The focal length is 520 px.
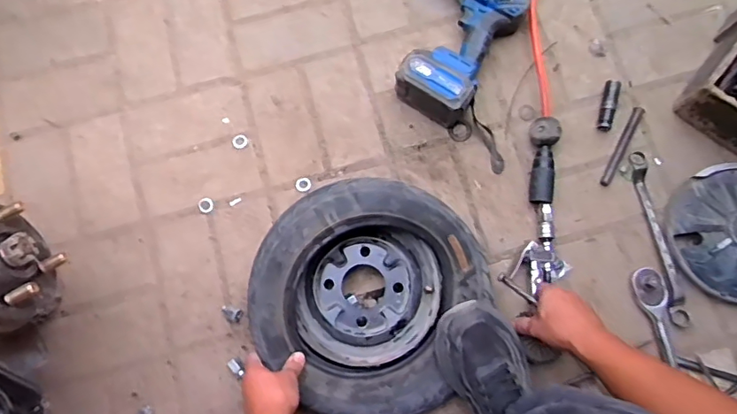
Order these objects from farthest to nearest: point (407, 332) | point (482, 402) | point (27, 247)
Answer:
1. point (407, 332)
2. point (482, 402)
3. point (27, 247)

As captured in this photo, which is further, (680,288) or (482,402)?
(680,288)

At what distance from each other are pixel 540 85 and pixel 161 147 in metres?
0.613

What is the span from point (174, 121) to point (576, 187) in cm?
64.9

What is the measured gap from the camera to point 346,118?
0.843 meters

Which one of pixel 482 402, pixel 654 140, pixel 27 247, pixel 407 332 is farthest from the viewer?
pixel 654 140

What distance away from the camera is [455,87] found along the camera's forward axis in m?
0.762

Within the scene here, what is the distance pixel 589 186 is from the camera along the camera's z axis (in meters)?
0.813

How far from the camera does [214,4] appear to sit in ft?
2.911

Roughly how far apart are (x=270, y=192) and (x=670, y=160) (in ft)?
2.045

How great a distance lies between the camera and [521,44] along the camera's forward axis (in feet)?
2.833

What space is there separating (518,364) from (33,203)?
75.5 centimetres

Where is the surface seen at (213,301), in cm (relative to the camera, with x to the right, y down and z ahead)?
(-23.3, 14.2, 78.3)

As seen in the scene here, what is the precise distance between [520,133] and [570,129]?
79 mm

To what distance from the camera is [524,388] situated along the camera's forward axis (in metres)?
0.656

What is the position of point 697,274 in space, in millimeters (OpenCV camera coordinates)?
(473, 97, 750)

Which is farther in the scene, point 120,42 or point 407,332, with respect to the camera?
point 120,42

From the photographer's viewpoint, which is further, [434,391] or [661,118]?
[661,118]

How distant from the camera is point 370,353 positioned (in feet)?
2.337

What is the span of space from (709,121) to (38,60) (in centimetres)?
107.6

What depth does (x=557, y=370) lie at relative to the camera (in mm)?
721

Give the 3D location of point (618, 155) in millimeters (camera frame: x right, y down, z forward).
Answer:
(389, -81, 810)

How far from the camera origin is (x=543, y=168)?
2.580 feet
